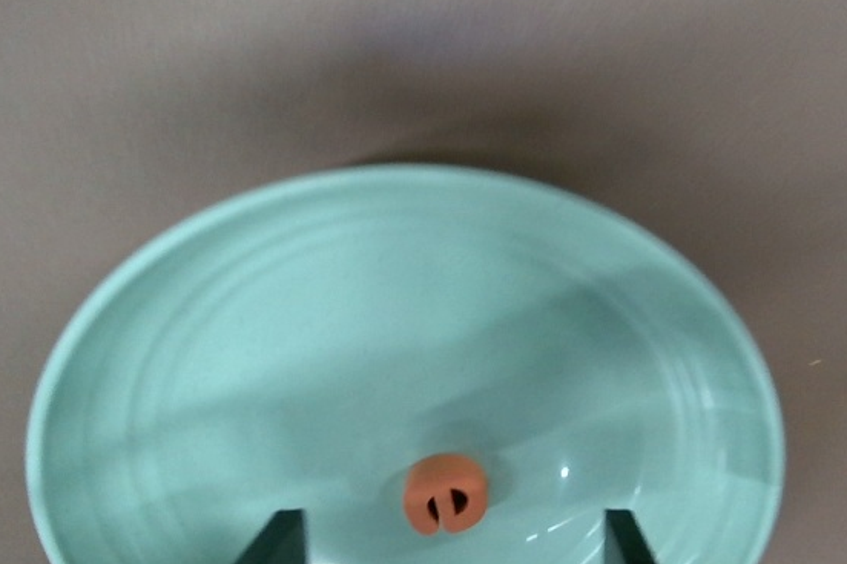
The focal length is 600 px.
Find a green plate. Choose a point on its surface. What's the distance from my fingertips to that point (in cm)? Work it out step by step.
Where the fingertips would meet: pixel (455, 530), depth: about 16.4 cm
Green plate: pixel (379, 282), depth: about 15.0 cm
Forward = object depth - fingertip depth = 15.0 - 16.4 = -1.4 cm
Right of the fingertips: about -1.8 cm
Down from the fingertips: about -6.8 cm
Total distance = sqrt(forward^2 + right^2 + down^2) = sqrt((-1.4)^2 + (-1.8)^2 + (-6.8)^2) = 7.2 cm
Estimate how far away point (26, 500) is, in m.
0.180
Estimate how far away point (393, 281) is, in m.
0.150
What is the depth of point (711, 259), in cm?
16.4
